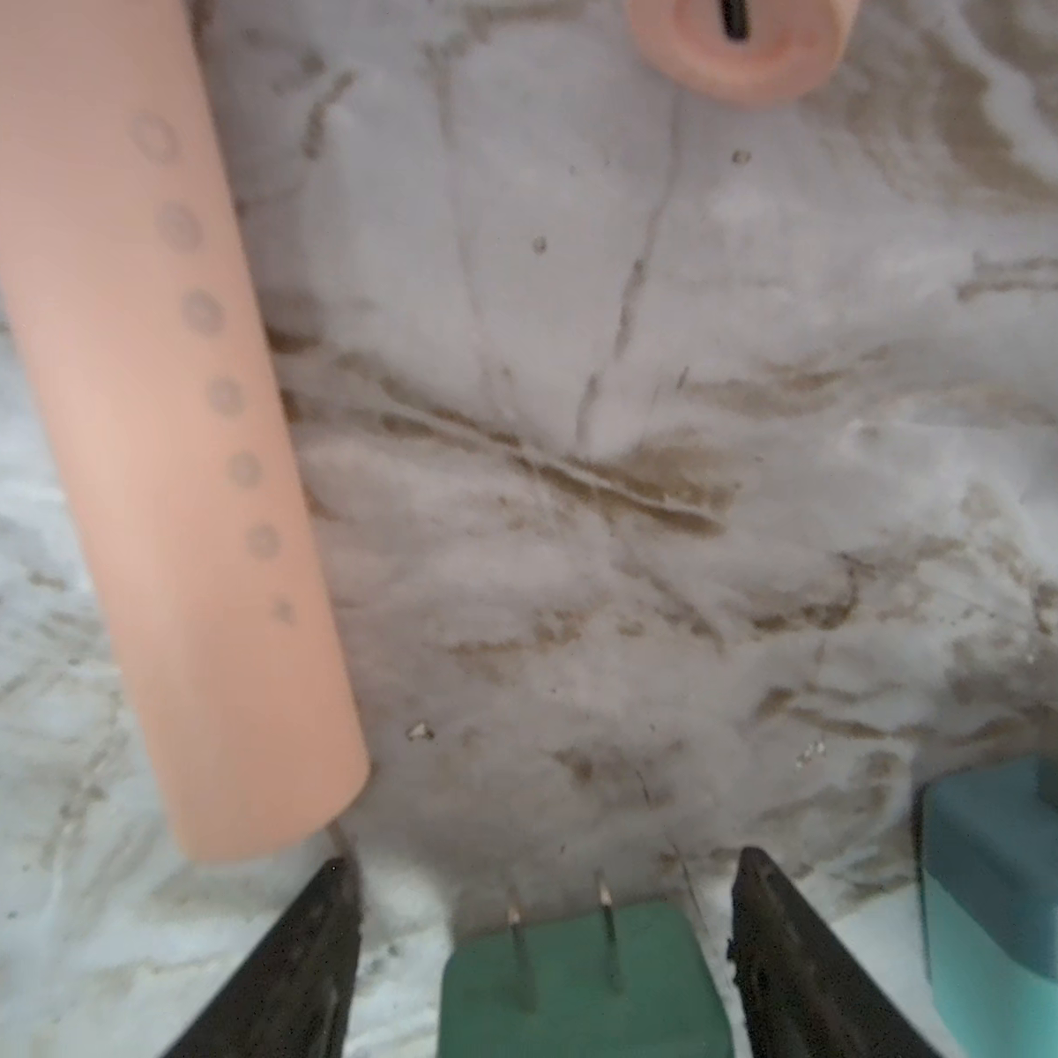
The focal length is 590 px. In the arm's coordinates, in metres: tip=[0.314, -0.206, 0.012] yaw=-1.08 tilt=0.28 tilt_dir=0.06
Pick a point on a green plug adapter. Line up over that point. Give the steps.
Green plug adapter: at (581, 990)
Where the gripper would land: (536, 877)
Offset right in the image ≈ 0.005 m
Offset up in the image ≈ -0.007 m
Image right, in the arm's axes = (cos(yaw), sin(yaw)) = (cos(-1.08), sin(-1.08)) = (0.471, -0.882)
Image up, in the arm's axes = (-sin(yaw), cos(yaw)) = (0.882, 0.471)
Move = offset right × image right + offset up × image up = 0.005 × (0.471, -0.882) + (-0.007) × (0.882, 0.471) = (-0.004, -0.008) m
Target = tip + move = (0.314, -0.206) + (-0.004, -0.008) = (0.310, -0.214) m
Distance to move = √((-0.004)² + (-0.008)²) = 0.009 m
Already lined up (within 0.02 m)? 0.009 < 0.02, so yes
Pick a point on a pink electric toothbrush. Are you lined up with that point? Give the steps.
Pink electric toothbrush: at (160, 413)
Where the gripper would land: (536, 877)
Offset right in the image ≈ -0.040 m
Offset up in the image ≈ 0.070 m
Image right, in the arm's axes = (cos(yaw), sin(yaw)) = (cos(-1.08), sin(-1.08)) = (0.471, -0.882)
Image up, in the arm's axes = (-sin(yaw), cos(yaw)) = (0.882, 0.471)
Move = offset right × image right + offset up × image up = -0.040 × (0.471, -0.882) + 0.070 × (0.882, 0.471) = (0.043, 0.068) m
Target = tip + move = (0.314, -0.206) + (0.043, 0.068) = (0.357, -0.138) m
Distance to move = √(0.043² + 0.068²) = 0.080 m
Lined up (within 0.02 m)? 0.080 ≥ 0.02, so no
